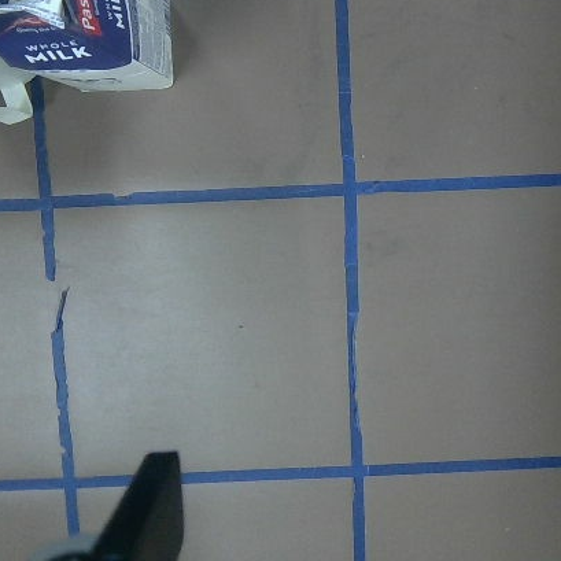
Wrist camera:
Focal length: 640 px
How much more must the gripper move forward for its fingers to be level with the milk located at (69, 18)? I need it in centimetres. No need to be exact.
18 centimetres
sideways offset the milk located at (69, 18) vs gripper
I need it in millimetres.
140 millimetres left
